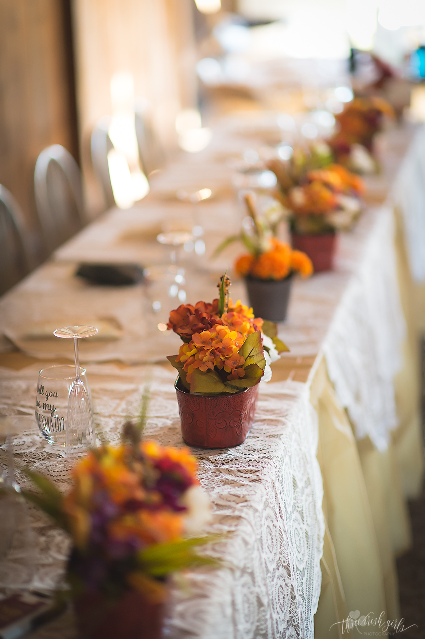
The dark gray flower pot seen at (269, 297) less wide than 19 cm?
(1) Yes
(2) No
1

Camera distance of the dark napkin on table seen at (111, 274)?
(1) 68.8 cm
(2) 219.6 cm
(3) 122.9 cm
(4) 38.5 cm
2

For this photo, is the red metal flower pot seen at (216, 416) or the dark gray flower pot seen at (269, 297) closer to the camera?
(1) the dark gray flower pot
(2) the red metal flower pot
2

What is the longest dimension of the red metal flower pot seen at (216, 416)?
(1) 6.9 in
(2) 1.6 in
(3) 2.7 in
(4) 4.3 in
4

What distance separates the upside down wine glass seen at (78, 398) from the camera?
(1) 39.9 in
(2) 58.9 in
2

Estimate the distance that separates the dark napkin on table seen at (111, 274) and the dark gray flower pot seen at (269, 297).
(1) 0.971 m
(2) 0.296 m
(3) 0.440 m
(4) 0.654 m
3

